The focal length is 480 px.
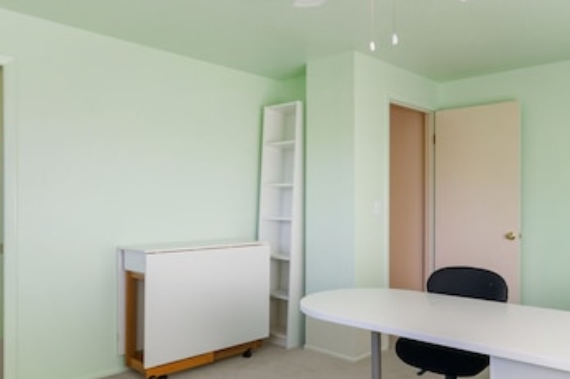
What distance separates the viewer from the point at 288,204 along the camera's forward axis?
4.18 meters

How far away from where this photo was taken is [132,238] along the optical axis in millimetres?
3512

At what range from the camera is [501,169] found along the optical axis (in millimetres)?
3806

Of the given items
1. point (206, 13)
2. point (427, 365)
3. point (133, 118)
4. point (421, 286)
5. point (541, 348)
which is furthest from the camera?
point (421, 286)

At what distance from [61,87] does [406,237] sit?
3090 mm

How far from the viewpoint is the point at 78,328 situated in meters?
3.23

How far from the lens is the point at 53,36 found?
3.15 meters

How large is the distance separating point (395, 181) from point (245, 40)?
210cm

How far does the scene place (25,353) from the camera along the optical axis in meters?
3.01

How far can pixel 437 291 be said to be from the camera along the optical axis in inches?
96.8

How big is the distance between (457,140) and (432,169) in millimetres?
348

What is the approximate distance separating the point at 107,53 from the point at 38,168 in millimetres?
900

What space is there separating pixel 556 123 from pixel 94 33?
3.46 metres

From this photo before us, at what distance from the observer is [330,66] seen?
146 inches

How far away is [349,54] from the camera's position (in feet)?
11.7

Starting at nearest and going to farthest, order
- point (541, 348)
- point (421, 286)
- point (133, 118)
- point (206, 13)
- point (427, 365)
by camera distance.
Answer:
point (541, 348) < point (427, 365) < point (206, 13) < point (133, 118) < point (421, 286)

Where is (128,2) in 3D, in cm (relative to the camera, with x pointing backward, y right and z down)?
(-278, -85, -104)

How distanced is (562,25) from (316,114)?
1.81 meters

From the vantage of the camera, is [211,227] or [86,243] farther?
[211,227]

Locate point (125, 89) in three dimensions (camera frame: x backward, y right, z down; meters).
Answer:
(-3.47, -1.09, -0.69)

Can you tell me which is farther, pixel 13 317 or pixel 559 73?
pixel 559 73

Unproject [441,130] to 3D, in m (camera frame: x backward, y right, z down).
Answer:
(-4.22, 1.43, -0.53)
